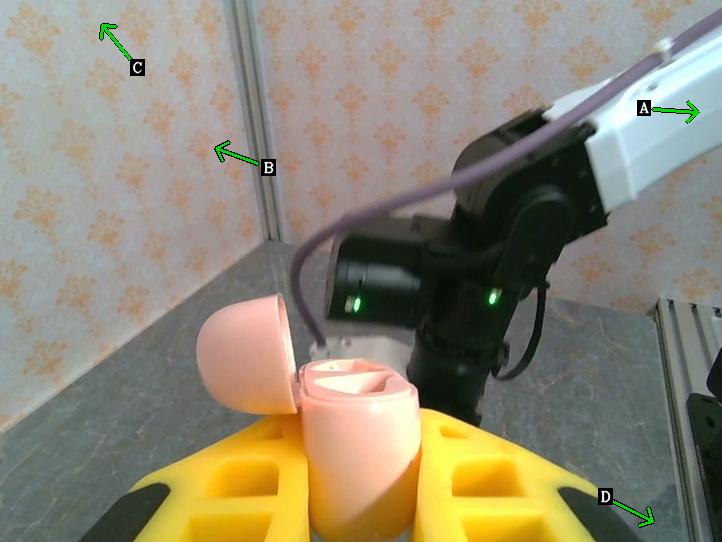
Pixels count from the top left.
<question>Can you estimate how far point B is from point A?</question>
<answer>Approx. 28.5 inches</answer>
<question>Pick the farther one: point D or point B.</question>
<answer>Point B</answer>
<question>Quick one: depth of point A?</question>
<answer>Approx. 8.7 inches</answer>
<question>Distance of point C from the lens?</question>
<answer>Approx. 22.5 inches</answer>
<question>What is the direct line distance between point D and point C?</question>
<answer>Approx. 32.7 inches</answer>
